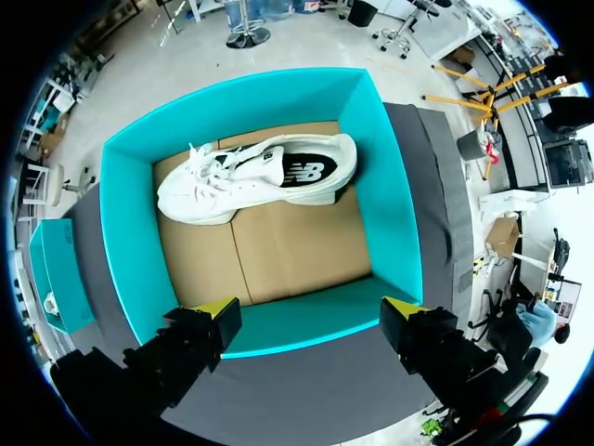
Where along the depth axis is the point at (311, 66), counting from the camera? No need to be exact.
1.04 metres

Okay, how far behind the point at (311, 178) does the point at (287, 243) sit? No need to be exact.
0.04 metres

how far away is the point at (291, 364) from the camera in this shot
No need to be exact.
0.32 metres

What's farther from the viewpoint: the point at (157, 239) or the point at (251, 104)?
the point at (157, 239)

